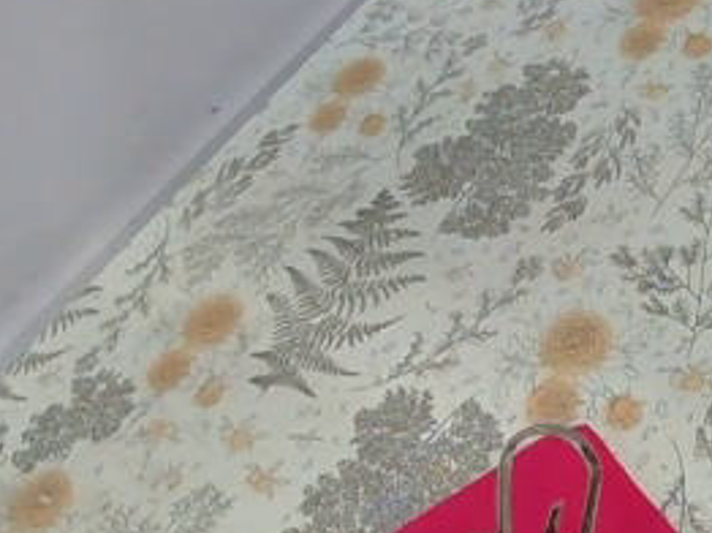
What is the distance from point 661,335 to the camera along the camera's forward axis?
542 mm

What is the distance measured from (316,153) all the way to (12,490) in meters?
0.29

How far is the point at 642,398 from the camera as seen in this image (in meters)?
0.52

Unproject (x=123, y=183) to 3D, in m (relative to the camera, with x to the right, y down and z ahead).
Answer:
(-0.158, -0.054, 0.794)

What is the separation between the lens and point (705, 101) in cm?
63.9

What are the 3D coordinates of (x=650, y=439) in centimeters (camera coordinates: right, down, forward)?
(14.5, 8.4, 50.5)

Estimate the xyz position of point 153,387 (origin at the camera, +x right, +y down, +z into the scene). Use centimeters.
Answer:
(-12.0, 7.5, 66.6)

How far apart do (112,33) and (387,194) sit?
0.699 ft

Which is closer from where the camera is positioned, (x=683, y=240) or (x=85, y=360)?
(x=683, y=240)

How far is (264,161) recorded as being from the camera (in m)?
0.77

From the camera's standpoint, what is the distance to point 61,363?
713 millimetres

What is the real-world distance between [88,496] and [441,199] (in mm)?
274

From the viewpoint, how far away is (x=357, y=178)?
0.72 meters

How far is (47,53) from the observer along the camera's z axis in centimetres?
73.1

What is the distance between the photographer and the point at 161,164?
0.81 meters

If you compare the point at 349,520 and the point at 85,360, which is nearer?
the point at 349,520

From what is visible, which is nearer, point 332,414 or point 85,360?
point 332,414

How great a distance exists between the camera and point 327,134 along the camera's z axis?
0.76 m

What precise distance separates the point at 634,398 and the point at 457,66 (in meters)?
0.31

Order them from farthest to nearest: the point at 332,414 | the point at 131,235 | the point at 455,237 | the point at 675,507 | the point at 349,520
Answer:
the point at 131,235, the point at 455,237, the point at 332,414, the point at 349,520, the point at 675,507

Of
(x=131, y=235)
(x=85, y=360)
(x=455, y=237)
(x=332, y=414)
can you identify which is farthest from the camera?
(x=131, y=235)

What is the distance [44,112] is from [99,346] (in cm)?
15.5
